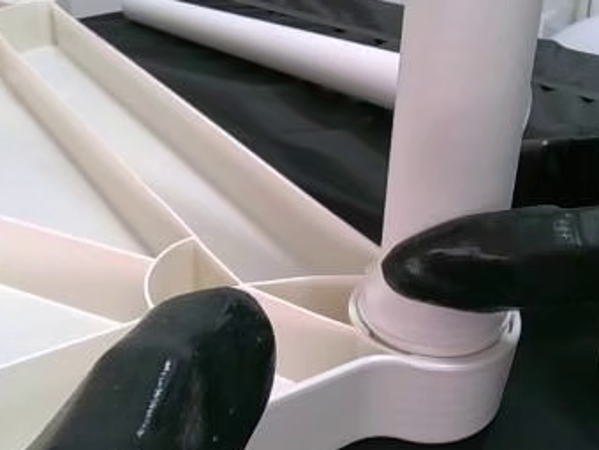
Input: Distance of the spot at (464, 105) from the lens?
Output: 6.7 in
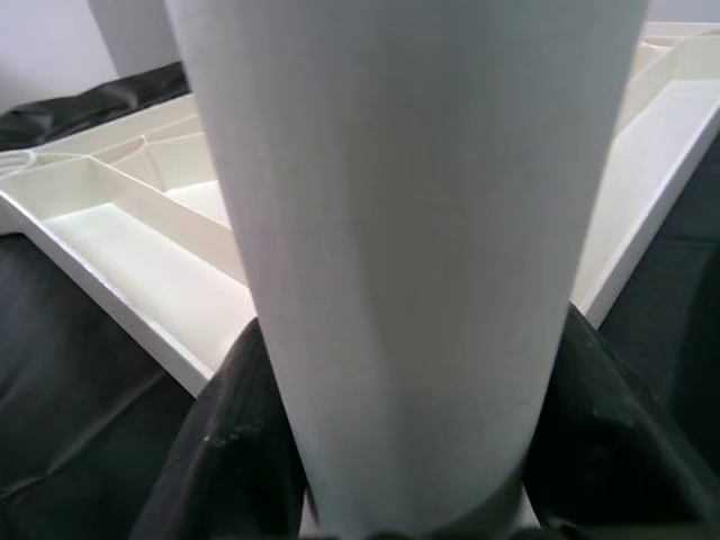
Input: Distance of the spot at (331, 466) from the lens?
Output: 2.4 in
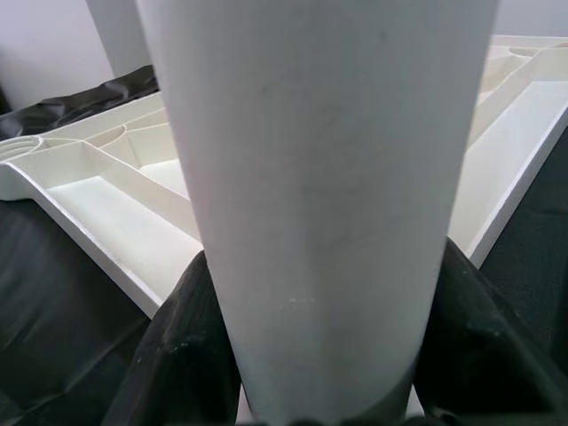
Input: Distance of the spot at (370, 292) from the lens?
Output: 2.1 in
